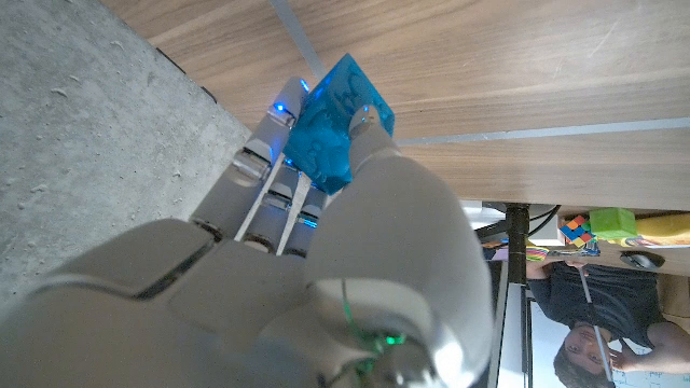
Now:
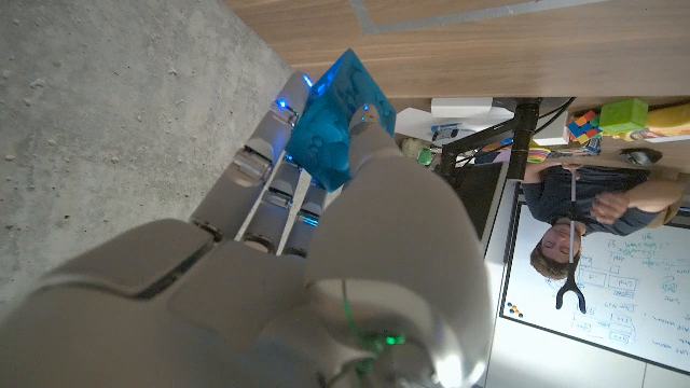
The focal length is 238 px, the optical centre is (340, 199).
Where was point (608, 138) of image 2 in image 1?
[604, 242]
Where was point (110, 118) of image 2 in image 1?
[102, 217]
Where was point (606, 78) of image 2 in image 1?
[586, 191]
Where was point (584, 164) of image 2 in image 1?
[588, 263]
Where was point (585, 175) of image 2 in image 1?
[593, 275]
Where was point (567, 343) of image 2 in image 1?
out of view
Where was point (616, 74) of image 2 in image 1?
[594, 189]
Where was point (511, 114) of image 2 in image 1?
[503, 215]
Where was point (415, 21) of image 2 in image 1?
[402, 139]
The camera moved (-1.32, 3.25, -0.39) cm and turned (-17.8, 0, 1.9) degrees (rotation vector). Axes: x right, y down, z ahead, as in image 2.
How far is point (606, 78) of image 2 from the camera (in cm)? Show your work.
In image 1: (586, 191)
Lens distortion: small, but non-square pixels can throw off triangulation
Estimated depth ~ 41.1 cm
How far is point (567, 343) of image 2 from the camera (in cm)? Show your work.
In image 1: out of view, so can't triangulate
Estimated depth ~ 168.5 cm
